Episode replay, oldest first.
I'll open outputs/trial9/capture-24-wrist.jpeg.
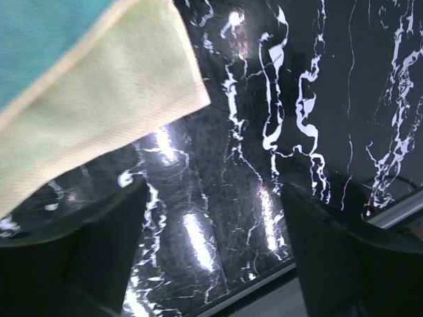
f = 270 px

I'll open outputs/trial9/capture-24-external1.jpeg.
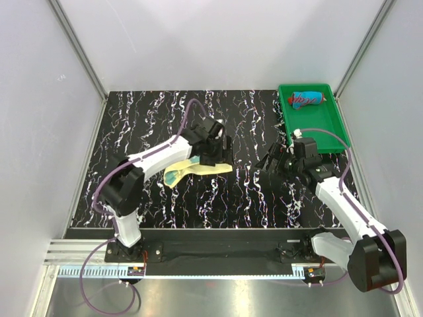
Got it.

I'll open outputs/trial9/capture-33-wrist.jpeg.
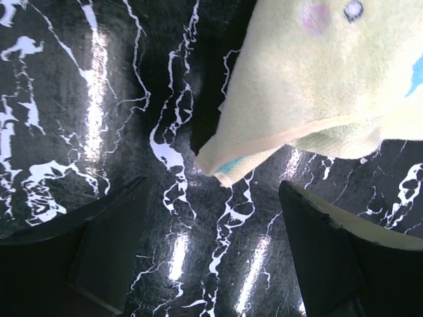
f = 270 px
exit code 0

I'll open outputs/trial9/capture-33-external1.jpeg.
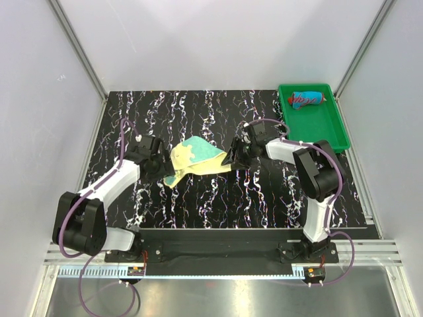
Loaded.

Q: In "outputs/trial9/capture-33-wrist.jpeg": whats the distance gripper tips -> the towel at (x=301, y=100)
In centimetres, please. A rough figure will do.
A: 7 centimeters
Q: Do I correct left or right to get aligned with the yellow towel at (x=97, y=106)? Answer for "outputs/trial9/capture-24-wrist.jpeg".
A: Left
